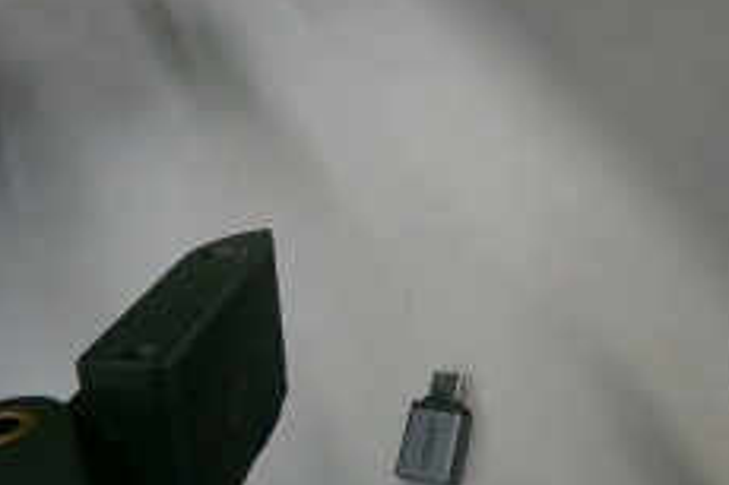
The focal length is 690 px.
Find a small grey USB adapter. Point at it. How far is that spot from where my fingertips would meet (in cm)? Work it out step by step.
Where the fingertips would meet: at (515, 341), depth ≈ 11.2 cm
Small grey USB adapter: at (432, 454), depth ≈ 15.7 cm
Ahead = object depth − fingertip depth = 15.7 − 11.2 = 4.5 cm
Right of the fingertips ≈ -1.5 cm
Down from the fingertips ≈ 2.9 cm
Straight-line distance = √(ahead² + right² + down²) = √(4.5² + (-1.5)² + 2.9²) = 5.6 cm
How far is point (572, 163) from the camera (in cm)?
18.8
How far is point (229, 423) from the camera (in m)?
0.081
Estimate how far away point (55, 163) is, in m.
0.250
